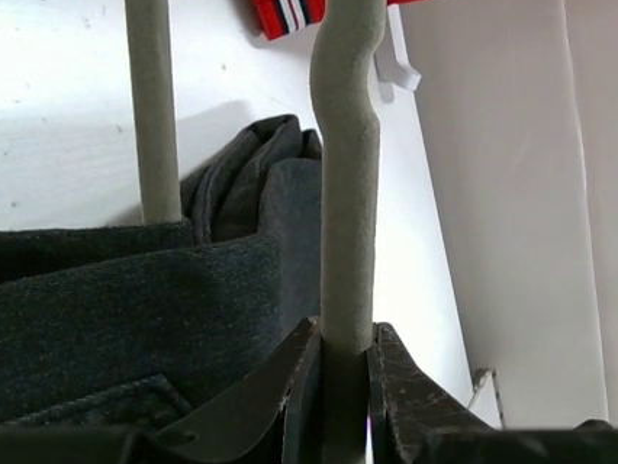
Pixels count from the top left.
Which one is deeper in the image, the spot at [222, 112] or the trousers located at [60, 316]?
The spot at [222, 112].
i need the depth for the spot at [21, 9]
Looks like 23.0 centimetres.
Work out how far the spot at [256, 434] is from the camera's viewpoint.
About 7.4 centimetres from the camera.
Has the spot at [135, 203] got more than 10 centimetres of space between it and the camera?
Yes
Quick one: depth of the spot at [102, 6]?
The depth is 26.1 centimetres.
